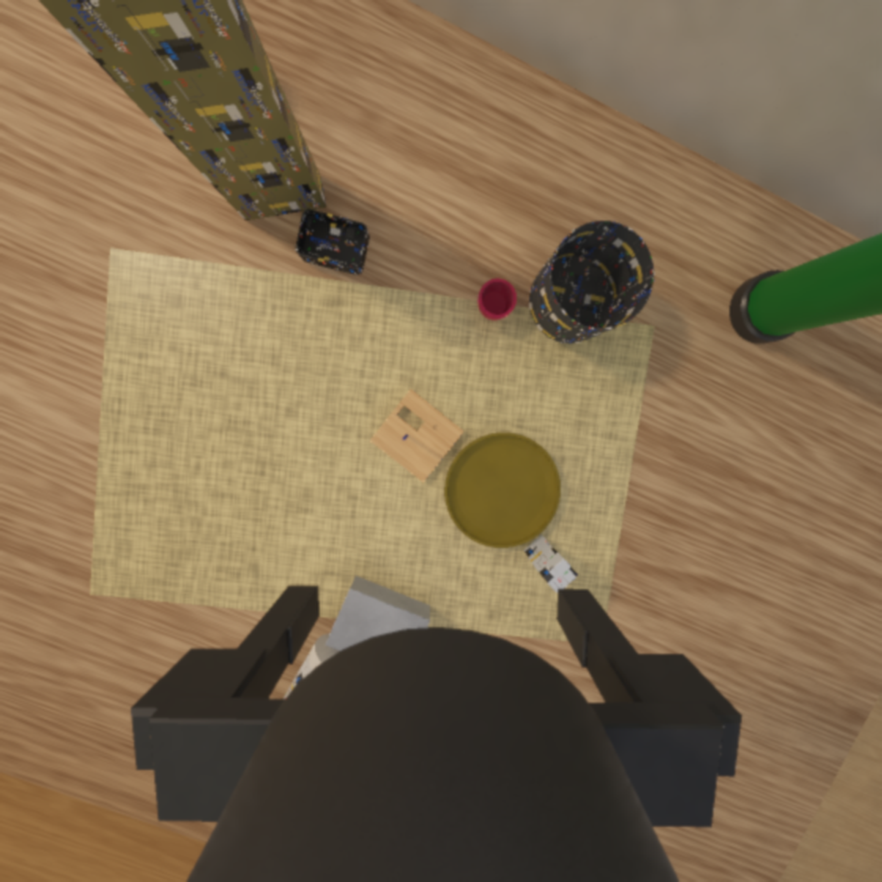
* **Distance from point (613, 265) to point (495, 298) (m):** 0.15 metres
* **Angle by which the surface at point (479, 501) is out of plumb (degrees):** 90 degrees
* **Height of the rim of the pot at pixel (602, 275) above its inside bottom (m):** 0.08 metres
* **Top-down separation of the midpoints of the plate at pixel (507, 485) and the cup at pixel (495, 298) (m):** 0.24 metres
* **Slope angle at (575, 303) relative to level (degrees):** 0 degrees
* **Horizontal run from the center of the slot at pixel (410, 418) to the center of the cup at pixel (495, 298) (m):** 0.18 metres
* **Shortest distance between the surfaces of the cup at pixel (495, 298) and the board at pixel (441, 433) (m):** 0.13 metres
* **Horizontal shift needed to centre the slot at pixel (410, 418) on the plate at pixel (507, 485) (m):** 0.15 metres
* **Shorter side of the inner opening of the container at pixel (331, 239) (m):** 0.05 metres
